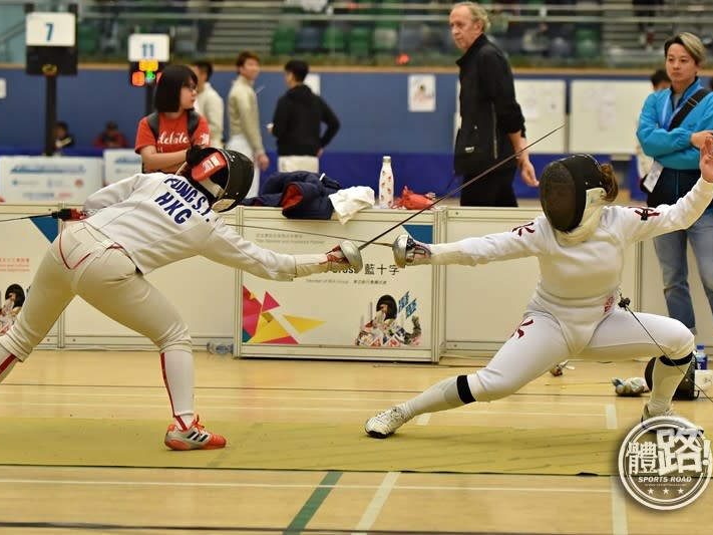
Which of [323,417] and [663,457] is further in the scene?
[323,417]

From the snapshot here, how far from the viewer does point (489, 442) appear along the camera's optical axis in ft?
35.3

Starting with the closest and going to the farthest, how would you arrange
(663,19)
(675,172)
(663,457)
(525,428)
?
(663,457) → (525,428) → (675,172) → (663,19)

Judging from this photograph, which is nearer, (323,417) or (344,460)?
(344,460)

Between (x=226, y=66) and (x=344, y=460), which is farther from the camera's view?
(x=226, y=66)

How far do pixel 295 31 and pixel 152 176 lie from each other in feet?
101

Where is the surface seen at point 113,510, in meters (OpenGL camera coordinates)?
(-0.81, -0.81, -8.40)

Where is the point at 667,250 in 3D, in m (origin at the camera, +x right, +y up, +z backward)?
(1.84, 0.10, -14.85)

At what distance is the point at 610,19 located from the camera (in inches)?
1609

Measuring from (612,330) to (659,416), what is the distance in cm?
48

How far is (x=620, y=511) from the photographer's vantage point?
8411 millimetres

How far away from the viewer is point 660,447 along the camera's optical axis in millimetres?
9497

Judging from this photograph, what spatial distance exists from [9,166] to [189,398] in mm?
21127

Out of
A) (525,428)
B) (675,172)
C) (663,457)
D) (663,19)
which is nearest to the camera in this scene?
(663,457)

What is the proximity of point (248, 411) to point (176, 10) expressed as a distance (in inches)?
1140

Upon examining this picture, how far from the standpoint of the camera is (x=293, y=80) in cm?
2210

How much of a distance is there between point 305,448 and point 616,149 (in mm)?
30840

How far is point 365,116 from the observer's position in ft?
139

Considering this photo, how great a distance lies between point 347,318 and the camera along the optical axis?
15210mm

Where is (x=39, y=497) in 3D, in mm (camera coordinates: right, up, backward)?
(-1108, -803, -8749)

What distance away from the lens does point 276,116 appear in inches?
891

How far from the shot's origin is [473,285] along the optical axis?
50.7 ft

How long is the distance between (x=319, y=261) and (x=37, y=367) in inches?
174
